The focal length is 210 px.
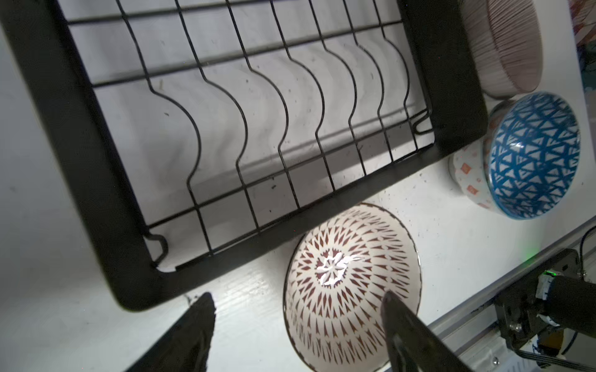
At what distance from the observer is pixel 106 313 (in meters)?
0.150

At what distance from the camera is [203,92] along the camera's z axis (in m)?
0.161

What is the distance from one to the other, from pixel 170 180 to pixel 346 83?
0.174 meters

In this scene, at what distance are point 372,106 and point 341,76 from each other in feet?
0.146

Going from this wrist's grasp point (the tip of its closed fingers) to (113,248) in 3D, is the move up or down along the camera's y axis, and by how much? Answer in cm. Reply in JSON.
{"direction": "up", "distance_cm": 2.0}

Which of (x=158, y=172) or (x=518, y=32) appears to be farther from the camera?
(x=518, y=32)

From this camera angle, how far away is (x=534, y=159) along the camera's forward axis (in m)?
0.244

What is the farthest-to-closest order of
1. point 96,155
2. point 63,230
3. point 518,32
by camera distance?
1. point 518,32
2. point 63,230
3. point 96,155

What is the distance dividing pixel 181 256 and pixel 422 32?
291 millimetres

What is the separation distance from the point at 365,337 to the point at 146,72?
0.256 m

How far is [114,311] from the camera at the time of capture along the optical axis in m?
0.152

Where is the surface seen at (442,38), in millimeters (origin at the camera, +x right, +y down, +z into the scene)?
(136, -125, 196)

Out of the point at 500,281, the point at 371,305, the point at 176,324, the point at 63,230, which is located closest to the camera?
the point at 176,324

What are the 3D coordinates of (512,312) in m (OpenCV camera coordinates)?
(0.289, 0.164, 0.280)

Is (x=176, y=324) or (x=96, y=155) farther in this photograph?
(x=96, y=155)

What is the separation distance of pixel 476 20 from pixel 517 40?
105mm

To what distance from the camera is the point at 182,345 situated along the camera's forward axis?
0.230 feet

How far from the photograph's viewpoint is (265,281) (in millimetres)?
188

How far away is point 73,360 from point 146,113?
0.548ft

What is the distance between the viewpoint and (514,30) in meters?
0.230

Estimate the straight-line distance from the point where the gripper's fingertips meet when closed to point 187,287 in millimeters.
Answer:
65

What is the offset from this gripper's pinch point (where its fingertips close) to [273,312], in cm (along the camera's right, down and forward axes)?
(-2.1, 6.0, 9.6)

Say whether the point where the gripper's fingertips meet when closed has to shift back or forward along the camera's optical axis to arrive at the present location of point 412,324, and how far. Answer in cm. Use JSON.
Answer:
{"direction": "back", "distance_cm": 2.3}

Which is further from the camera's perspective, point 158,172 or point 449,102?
point 449,102

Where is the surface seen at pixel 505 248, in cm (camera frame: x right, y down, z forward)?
(29.5, 8.9, 29.6)

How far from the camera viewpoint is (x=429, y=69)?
21.2cm

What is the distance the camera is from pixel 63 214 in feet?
0.469
